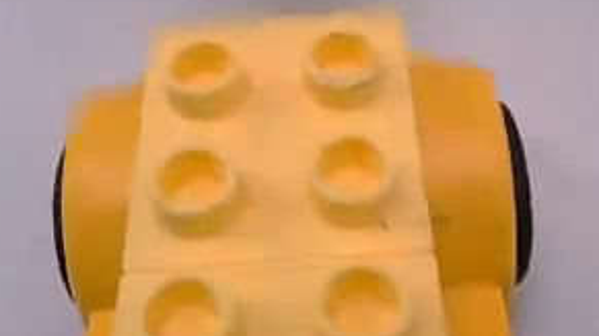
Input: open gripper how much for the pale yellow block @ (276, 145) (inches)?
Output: about 1.2 in
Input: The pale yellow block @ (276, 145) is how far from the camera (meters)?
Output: about 0.091 m
